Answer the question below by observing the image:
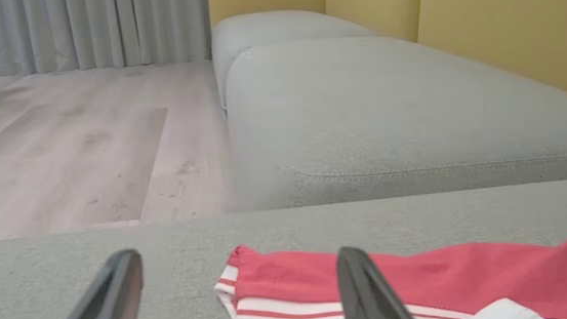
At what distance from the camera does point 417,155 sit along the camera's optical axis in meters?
0.64

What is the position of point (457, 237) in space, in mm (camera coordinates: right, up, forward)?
(120, -55, 355)

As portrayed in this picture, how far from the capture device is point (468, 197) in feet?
1.45

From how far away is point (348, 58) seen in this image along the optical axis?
3.813ft

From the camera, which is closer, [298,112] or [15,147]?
[298,112]

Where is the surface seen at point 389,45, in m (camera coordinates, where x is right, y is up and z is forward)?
(0.273, 0.294, 1.393)

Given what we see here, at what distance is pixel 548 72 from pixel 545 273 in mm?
872

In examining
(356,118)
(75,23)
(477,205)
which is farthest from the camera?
(75,23)

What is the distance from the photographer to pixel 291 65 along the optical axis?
3.741 ft

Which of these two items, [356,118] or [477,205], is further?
[356,118]

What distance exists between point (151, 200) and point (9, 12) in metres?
2.60

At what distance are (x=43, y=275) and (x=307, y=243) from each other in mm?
190

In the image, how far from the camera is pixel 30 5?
325.2 cm

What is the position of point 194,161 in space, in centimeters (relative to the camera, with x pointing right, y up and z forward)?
(-29.0, -0.7, 162.2)

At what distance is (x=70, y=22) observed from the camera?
3323 millimetres

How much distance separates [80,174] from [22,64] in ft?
7.31

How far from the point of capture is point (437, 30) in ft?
4.92

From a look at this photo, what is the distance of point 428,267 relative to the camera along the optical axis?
0.27 m

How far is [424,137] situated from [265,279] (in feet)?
1.48

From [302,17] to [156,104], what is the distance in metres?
0.78

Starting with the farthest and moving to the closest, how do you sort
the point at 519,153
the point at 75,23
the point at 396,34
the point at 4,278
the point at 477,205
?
the point at 75,23, the point at 396,34, the point at 519,153, the point at 477,205, the point at 4,278

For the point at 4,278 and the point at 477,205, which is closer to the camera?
the point at 4,278

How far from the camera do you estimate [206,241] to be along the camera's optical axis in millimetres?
373
